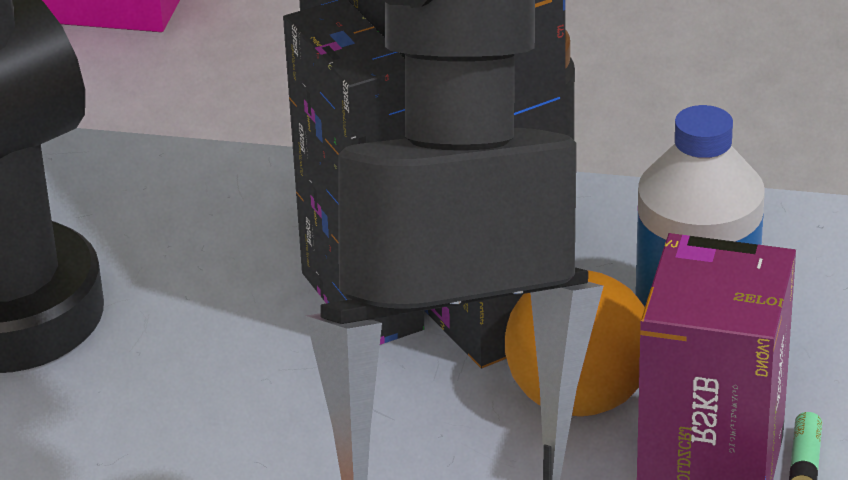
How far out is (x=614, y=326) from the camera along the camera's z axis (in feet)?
4.300

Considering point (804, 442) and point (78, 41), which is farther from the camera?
point (78, 41)

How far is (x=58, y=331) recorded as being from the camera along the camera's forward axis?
1.390m

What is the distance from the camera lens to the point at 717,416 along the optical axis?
124.1 cm

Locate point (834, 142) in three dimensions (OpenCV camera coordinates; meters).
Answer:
(0.502, -0.119, 3.107)

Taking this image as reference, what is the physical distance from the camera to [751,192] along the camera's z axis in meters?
1.333

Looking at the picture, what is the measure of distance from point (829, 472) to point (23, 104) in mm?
458

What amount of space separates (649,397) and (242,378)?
0.253 metres

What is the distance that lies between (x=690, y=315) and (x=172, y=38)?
2.199m

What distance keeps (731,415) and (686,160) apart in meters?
0.154

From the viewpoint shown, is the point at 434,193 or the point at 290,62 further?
the point at 290,62

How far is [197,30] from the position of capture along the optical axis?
3.363m

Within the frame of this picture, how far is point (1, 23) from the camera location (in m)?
1.312

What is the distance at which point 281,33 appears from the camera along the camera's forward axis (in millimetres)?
3351

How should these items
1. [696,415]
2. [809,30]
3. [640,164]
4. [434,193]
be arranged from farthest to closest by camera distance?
[809,30], [640,164], [696,415], [434,193]

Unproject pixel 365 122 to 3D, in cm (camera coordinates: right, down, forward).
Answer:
(-3.0, -6.1, 131.7)

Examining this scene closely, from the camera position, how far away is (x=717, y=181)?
1.323 metres
